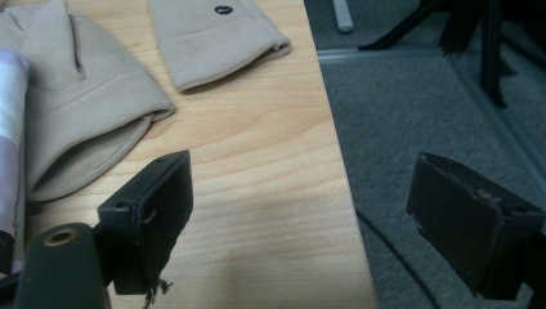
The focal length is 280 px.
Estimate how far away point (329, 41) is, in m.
1.29
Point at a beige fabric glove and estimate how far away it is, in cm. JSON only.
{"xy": [216, 35], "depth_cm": 20.4}
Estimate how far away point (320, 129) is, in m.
0.15
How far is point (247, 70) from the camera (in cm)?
19.3
